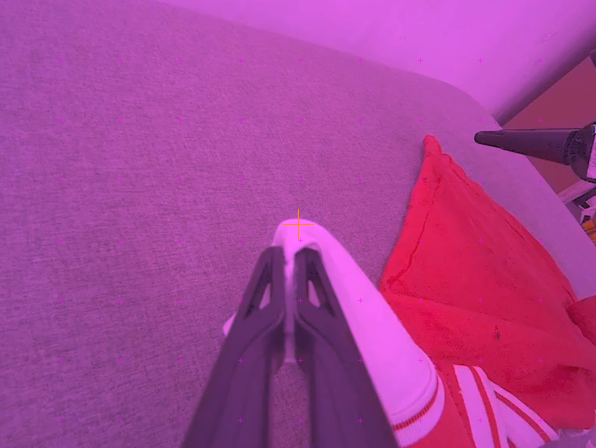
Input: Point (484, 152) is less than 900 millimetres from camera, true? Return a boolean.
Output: True
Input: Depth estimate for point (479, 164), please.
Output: 440 millimetres.
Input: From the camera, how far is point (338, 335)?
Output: 73 millimetres.
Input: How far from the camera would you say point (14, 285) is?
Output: 148 millimetres.
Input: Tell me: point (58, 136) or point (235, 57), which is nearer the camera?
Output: Point (58, 136).
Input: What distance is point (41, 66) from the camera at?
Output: 213 millimetres.
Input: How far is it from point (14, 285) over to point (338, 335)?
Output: 138 millimetres.
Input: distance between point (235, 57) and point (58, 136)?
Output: 170 millimetres.
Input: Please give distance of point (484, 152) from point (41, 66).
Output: 458 millimetres.
